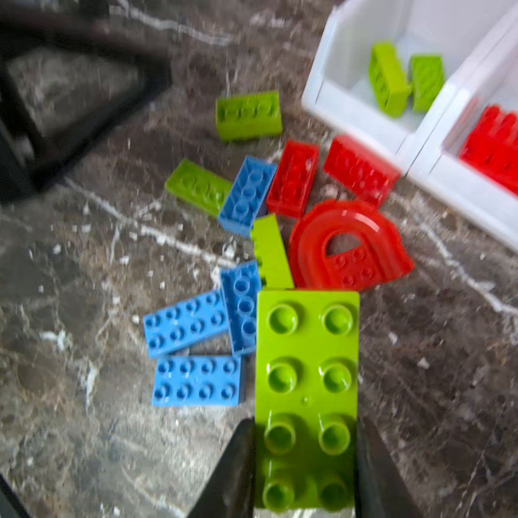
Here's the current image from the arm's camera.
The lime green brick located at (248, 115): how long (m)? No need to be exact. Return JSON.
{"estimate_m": 0.06}
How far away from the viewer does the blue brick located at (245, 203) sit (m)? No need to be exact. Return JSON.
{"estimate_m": 0.25}
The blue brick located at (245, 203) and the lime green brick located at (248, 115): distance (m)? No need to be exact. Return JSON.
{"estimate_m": 0.09}
